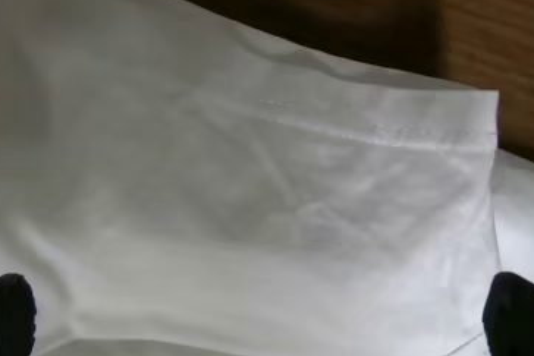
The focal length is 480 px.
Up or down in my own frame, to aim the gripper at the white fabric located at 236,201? Down
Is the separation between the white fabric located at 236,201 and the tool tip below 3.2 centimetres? No
